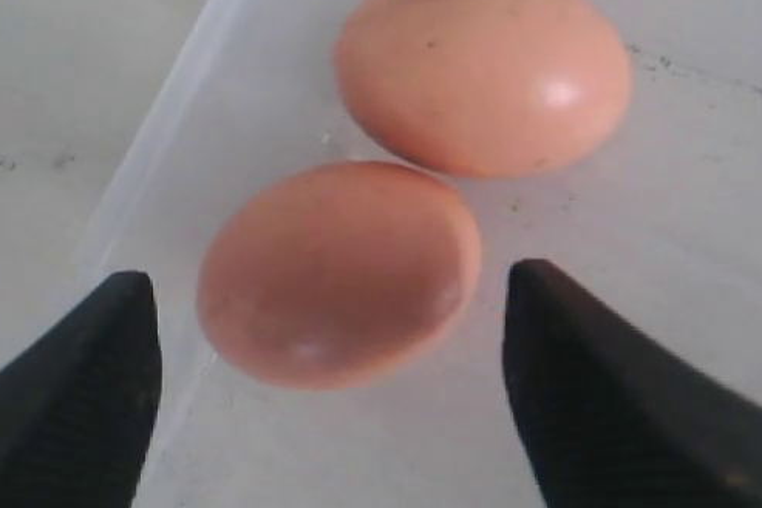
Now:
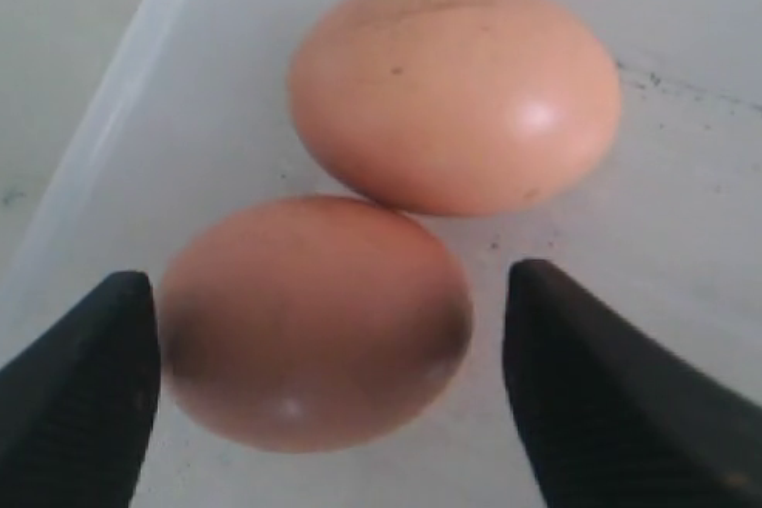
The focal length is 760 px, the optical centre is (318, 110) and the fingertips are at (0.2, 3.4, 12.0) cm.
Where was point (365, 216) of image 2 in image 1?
[396, 179]
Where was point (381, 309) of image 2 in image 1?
[405, 262]
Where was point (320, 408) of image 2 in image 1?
[341, 351]
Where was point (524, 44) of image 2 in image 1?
[547, 27]
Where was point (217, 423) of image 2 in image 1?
[250, 367]
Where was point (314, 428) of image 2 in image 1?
[333, 369]
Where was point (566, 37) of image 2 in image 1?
[585, 24]
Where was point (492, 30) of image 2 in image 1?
[519, 14]
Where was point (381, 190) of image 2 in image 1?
[413, 152]
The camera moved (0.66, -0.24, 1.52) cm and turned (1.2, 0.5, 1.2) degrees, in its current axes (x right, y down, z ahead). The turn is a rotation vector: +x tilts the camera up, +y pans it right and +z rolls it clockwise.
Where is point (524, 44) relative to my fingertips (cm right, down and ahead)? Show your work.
Match in image 1: (547, 27)
Lens distortion: small
With the camera's turn undone = (547, 27) rotated by (-1.2, -0.5, -1.2) degrees = (538, 39)
Shift in x = 538 - 524 = 14 px
Pixels from centre = 538 - 318 = 220 px
Depth = (focal length · move right - pixels from centre · move ahead) / shift = (760 · 0.66 - 220 · 1.52) / 14 = (501.6 - 334.4) / 14 = 167.2 / 14 = 11.9 cm
Right of the camera = (x - centre x) · depth / focal length = (524 - 318) · 11.9 / 760 = 3.2 cm
Down from the camera = (y - centre y) · depth / focal length = (44 - 110) · 11.9 / 760 = -1.0 cm
From the fingertips = (right, down, depth) - fingertips = (3.2, -1.0, 11.9) - (0.2, 3.4, 12.0) = (3.0, -4.4, -0.1) cm
Would closing now pinch that exact spot? no
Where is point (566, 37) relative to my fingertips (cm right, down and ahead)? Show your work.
Match in image 1: (585, 24)
Lens distortion: small
With the camera's turn undone = (585, 24) rotated by (-1.2, -0.5, -1.2) degrees = (575, 35)
Shift in x = 575 - 566 = 9 px, too small to triangulate
Depth ≈ 12.3 cm
Right of the camera = (x - centre x) · depth / focal length = (566 - 318) · 12.3 / 760 = 4.0 cm
Down from the camera = (y - centre y) · depth / focal length = (37 - 110) · 12.3 / 760 = -1.2 cm
From the fingertips = (right, down, depth) - fingertips = (4.0, -1.2, 12.3) - (0.2, 3.4, 12.0) = (3.8, -4.6, 0.3) cm
Would closing now pinch that exact spot? no
